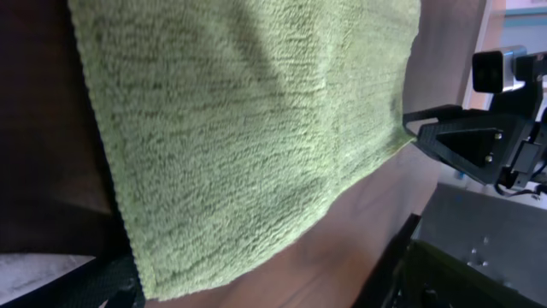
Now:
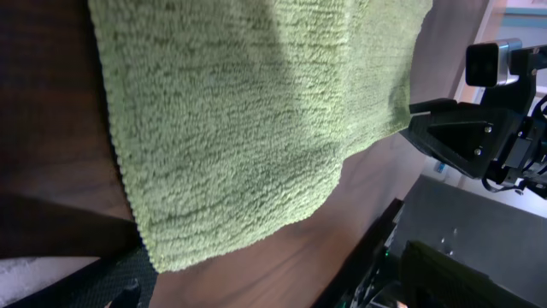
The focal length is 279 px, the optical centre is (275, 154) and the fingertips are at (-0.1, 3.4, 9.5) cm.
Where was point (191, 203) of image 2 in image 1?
[193, 256]
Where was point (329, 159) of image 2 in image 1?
[316, 195]
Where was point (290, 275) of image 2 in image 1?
[305, 306]
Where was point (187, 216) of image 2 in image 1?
[190, 270]
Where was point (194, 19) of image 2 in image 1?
[180, 91]
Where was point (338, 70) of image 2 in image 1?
[317, 113]
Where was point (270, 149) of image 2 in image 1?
[260, 193]
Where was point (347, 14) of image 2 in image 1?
[321, 63]
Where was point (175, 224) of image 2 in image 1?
[180, 280]
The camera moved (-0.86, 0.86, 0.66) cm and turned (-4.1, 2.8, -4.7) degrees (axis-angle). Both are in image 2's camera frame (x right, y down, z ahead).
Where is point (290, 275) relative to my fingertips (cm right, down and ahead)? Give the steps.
Same point in image 1: (305, 306)
Lens distortion: small
Corrected for the turn = (305, 306) rotated by (4.1, -2.8, 4.7) degrees = (279, 282)
Disparity in x = 279 - 290 = -11 px
Pixels from centre = 279 - 275 = 4 px
Depth = (focal length * move right - pixels from centre * move ahead) / disparity = (279 * (-0.86) - 4 * 0.66) / (-11) = (-239.94 - 2.64) / (-11) = -242.58 / (-11) = 22.1 cm
Right of the camera = (x - centre x) * depth / focal length = (290 - 275) * 22.1 / 279 = 1.2 cm
Down from the camera = (y - centre y) * depth / focal length = (275 - 154) * 22.1 / 279 = 9.6 cm
Offset = (right, down, depth) - fingertips = (1.2, 9.6, 22.1) - (-0.1, 3.4, 9.5) = (1.3, 6.2, 12.6) cm
If I closed now, would that point be between the fingertips? no
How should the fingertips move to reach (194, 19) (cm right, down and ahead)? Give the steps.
Same point in image 1: (180, 91)
Lens distortion: small
Corrected for the turn = (180, 91) rotated by (4.1, -2.8, 4.7) degrees = (169, 60)
Disparity in y = 60 - 19 = 41 px
Pixels from centre = 60 - 154 = -94 px
Depth = (focal length * move down - pixels from centre * move ahead) / disparity = (279 * 0.86 - (-94) * 0.66) / 41 = (239.94 - (-62.04)) / 41 = 301.98 / 41 = 7.4 cm
Right of the camera = (x - centre x) * depth / focal length = (194 - 275) * 7.4 / 279 = -2.1 cm
Down from the camera = (y - centre y) * depth / focal length = (19 - 154) * 7.4 / 279 = -3.6 cm
Offset = (right, down, depth) - fingertips = (-2.1, -3.6, 7.4) - (-0.1, 3.4, 9.5) = (-2.0, -7.0, -2.1) cm
If I closed now, would that point be between the fingertips? no
